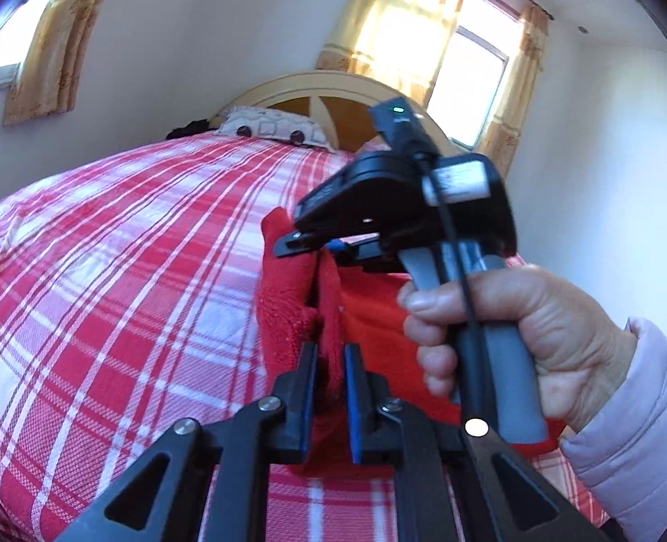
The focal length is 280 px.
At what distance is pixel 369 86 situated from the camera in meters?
1.470

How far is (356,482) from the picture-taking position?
0.452 feet

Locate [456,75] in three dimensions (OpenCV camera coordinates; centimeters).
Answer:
(88.4, -141.6, 147.2)

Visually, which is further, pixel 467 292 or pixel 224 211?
pixel 224 211

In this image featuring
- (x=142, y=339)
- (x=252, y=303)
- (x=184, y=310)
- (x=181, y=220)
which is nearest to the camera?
(x=142, y=339)

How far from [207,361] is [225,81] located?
6.436ft

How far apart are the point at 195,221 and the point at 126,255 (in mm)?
129

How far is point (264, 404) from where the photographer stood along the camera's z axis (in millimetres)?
74

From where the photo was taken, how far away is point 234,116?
116.7 centimetres

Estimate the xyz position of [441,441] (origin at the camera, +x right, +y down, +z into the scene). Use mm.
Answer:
(31, 48, 63)

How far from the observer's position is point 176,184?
444 millimetres

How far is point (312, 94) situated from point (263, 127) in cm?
57.6

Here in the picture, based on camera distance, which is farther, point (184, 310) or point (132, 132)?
point (132, 132)

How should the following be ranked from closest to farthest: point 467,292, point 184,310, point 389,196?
point 467,292, point 389,196, point 184,310

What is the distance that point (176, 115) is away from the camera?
1.505 m

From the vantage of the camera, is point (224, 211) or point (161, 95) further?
point (161, 95)

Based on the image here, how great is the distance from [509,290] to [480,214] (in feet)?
0.134

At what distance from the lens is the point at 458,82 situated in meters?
1.501

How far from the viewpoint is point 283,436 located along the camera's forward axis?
0.066m

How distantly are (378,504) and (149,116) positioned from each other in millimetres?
2237

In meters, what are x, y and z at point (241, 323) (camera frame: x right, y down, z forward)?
(-0.080, 0.046, 0.228)

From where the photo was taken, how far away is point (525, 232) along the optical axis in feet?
6.204

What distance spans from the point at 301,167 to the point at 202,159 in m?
0.334
